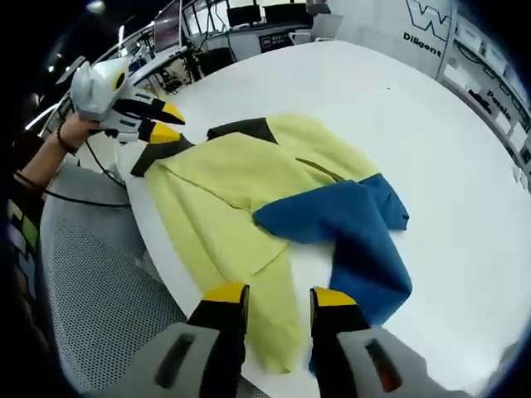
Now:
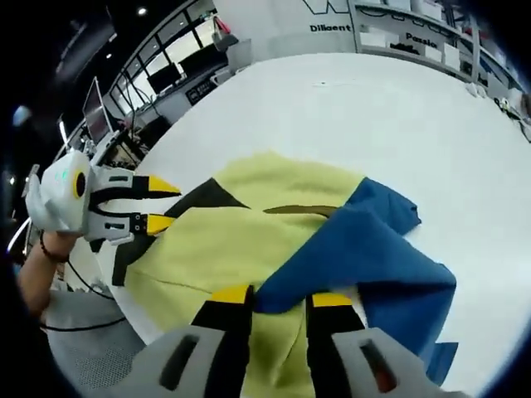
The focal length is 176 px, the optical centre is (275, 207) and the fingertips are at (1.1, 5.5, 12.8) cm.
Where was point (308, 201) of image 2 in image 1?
[329, 167]
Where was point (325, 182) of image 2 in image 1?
[348, 161]
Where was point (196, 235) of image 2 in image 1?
[229, 152]
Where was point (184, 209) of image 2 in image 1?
[230, 131]
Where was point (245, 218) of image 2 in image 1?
[276, 155]
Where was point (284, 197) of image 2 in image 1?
[313, 156]
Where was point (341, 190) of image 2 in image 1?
[357, 172]
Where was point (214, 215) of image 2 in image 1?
[253, 143]
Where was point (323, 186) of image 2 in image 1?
[345, 163]
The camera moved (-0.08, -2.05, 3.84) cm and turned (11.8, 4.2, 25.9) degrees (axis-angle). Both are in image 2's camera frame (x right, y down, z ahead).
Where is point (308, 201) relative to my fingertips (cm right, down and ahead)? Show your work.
Match in image 1: (329, 167)
Lens distortion: too large to triangulate
Depth by eye ≈ 16.6 cm
Right of the camera = (x - centre x) × depth / focal length = (308 - 275) × 16.6 / 176 = 3.1 cm
Down from the camera = (y - centre y) × depth / focal length = (201 - 207) × 16.6 / 176 = -0.6 cm
From the fingertips = (right, down, depth) - fingertips = (3.1, -0.6, 16.6) - (1.1, 5.5, 12.8) = (2.0, -6.1, 3.8) cm
Is that point where the fingertips would close? no
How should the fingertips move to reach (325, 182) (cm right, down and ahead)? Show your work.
Match in image 1: (348, 161)
Lens distortion: too large to triangulate
Depth by eye ≈ 17.2 cm
Right of the camera ≈ 5.1 cm
Down from the camera ≈ -2.5 cm
From the fingertips = (right, down, depth) - fingertips = (5.1, -2.5, 17.2) - (1.1, 5.5, 12.8) = (4.0, -8.0, 4.4) cm
Is that point where the fingertips would close? no
